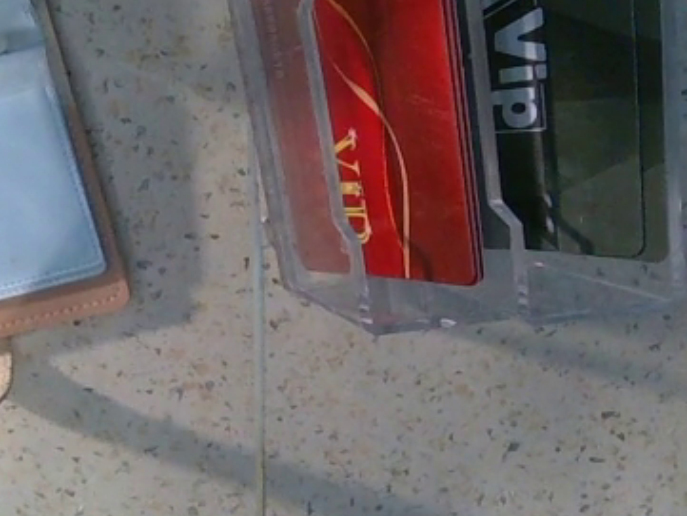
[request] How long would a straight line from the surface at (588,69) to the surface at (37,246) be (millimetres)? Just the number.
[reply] 144
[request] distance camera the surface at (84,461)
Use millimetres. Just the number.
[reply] 228
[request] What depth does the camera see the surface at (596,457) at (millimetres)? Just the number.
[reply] 248
